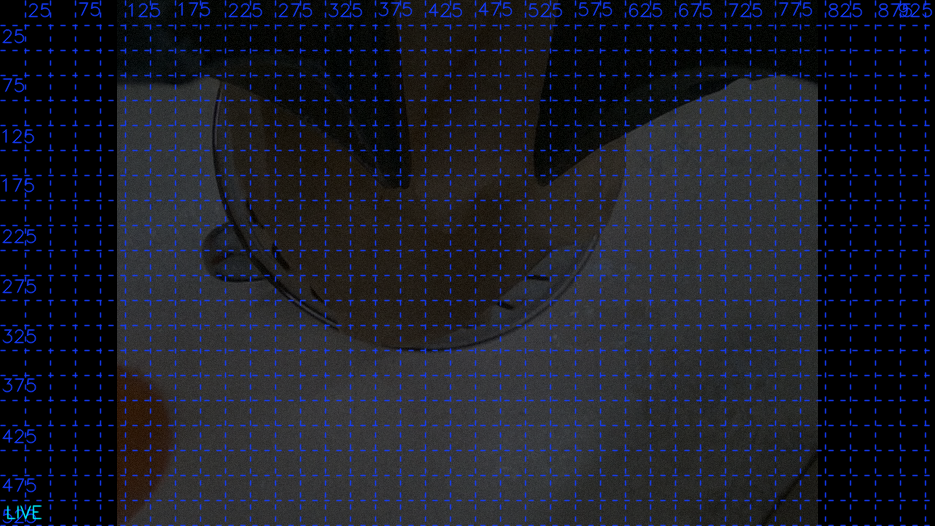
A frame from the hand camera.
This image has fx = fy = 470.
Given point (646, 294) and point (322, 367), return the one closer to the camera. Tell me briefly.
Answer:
Point (322, 367), it seems.
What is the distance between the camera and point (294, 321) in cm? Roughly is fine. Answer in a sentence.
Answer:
That's 27 centimetres.
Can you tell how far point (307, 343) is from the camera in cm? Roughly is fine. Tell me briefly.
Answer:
Around 27 centimetres.
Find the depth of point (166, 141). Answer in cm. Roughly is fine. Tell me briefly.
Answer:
Depth: 27 centimetres.
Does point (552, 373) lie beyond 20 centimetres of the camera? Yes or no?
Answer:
yes
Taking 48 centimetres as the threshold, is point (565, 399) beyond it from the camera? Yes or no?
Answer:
no
